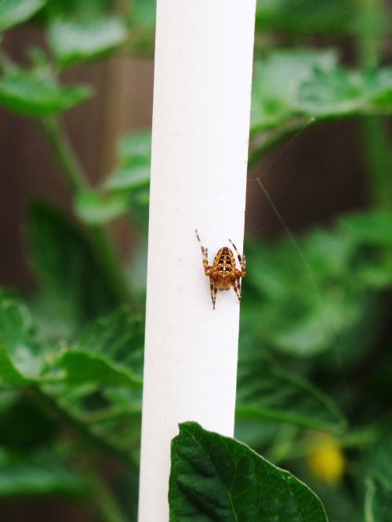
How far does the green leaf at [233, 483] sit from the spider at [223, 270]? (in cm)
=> 4.2
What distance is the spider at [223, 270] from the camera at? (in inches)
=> 8.5
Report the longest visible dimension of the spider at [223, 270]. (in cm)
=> 1.6
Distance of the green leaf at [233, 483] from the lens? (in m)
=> 0.213
